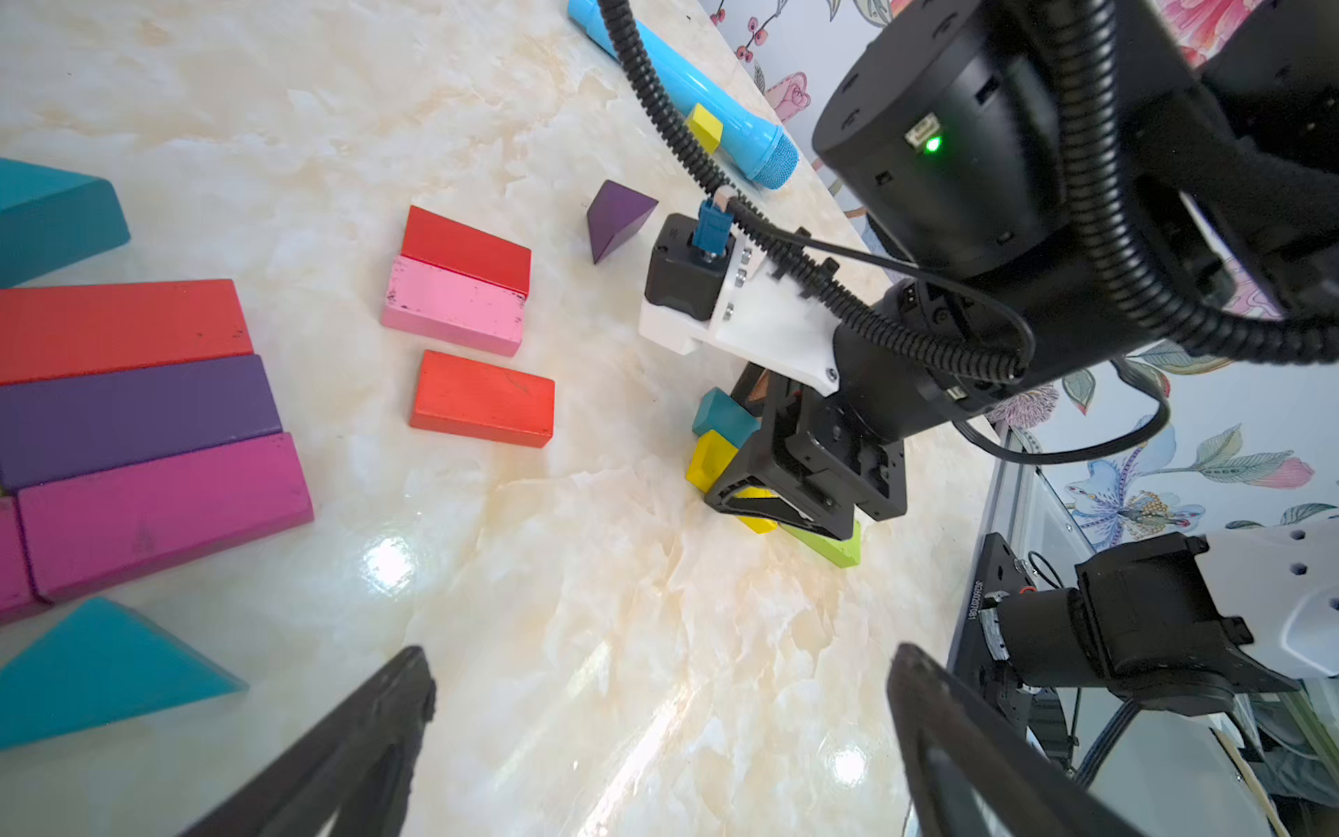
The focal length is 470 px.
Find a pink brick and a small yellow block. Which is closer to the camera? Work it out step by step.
Pink brick: at (448, 306), depth: about 21.9 cm
Small yellow block: at (713, 455), depth: about 27.1 cm
Comparison: 21.9 < 27.1
Closer to the camera: pink brick
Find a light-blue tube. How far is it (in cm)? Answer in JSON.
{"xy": [755, 141], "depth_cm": 42.4}
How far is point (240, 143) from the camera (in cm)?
20.9
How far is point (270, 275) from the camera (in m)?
0.195
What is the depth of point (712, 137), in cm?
39.9
